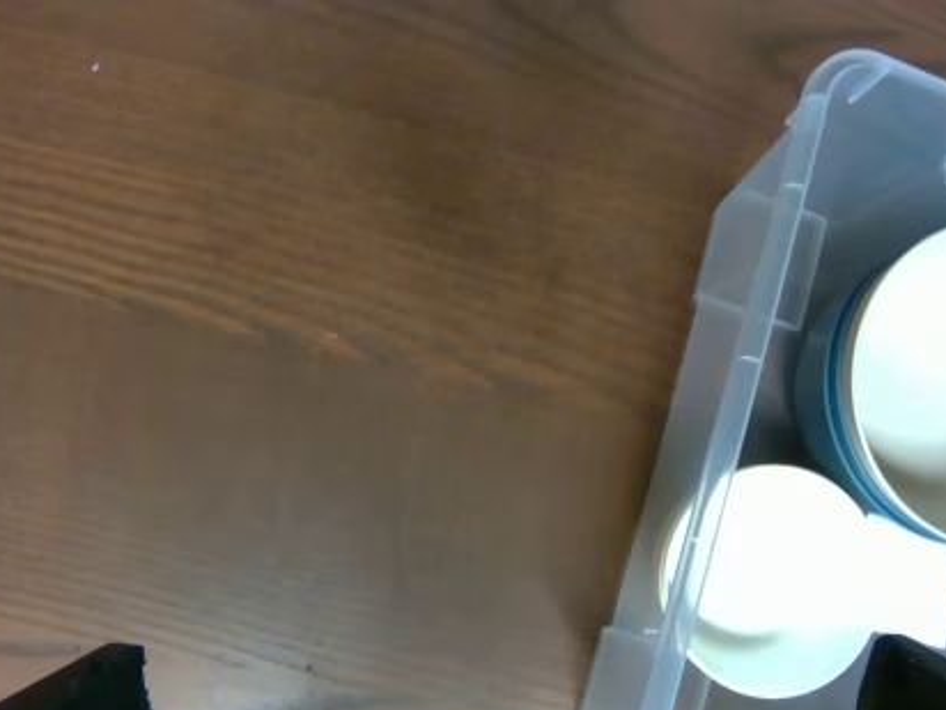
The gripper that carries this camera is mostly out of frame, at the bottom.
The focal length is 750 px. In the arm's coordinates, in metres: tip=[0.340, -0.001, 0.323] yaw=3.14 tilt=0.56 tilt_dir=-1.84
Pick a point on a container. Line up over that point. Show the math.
Container: pixel (905, 157)
Where the gripper would land: (387, 520)
Gap right in the picture ≈ 0.262 m
Gap up in the picture ≈ 0.192 m
Picture right, in the arm's axes = (cos(yaw), sin(yaw)) = (cos(3.14), sin(3.14)) = (-1.000, 0.002)
Picture up, in the arm's axes = (-sin(yaw), cos(yaw)) = (-0.002, -1.000)
Move = gap right × picture right + gap up × picture up = 0.262 × (-1.000, 0.002) + 0.192 × (-0.002, -1.000) = (-0.262, -0.191) m
New position = tip + move = (0.340, -0.001) + (-0.262, -0.191) = (0.078, -0.192) m
Distance to move = √((-0.262)² + (-0.191)²) = 0.324 m
Lined up already (within 0.02 m)? 0.324 ≥ 0.02, so no
